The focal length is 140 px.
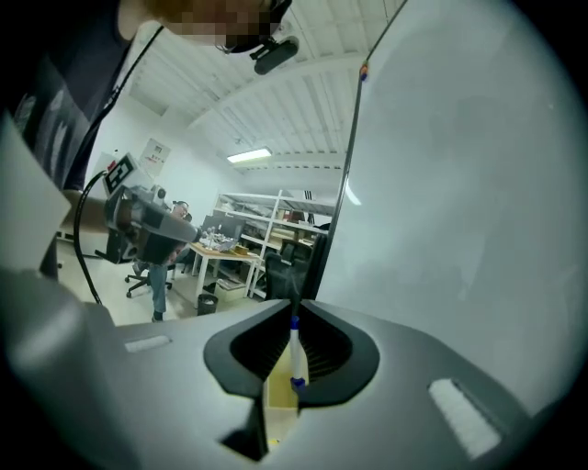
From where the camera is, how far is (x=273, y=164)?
9.543 feet

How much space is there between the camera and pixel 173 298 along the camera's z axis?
1287 millimetres

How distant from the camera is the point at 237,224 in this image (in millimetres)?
2093

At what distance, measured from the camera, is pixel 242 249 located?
1.970 meters

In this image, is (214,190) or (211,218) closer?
(211,218)

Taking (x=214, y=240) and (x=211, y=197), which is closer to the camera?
(x=214, y=240)

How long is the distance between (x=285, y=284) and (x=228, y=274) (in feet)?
6.247

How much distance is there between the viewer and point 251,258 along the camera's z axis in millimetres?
2069

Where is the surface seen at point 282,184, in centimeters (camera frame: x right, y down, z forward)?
(-32.2, -116.0, 313.5)

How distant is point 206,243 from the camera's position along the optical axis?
5.633 ft

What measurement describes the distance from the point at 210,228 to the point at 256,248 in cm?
98.5

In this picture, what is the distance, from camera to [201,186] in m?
2.609

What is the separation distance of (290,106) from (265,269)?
6.697 feet

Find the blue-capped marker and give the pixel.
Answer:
(294, 354)

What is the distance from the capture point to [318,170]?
2.784 m

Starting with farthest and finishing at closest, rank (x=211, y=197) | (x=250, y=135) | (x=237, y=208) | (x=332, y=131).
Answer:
(x=237, y=208)
(x=211, y=197)
(x=250, y=135)
(x=332, y=131)

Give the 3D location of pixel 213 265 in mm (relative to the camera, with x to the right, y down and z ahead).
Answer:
(-1840, 722, 2780)

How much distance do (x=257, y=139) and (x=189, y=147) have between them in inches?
55.58
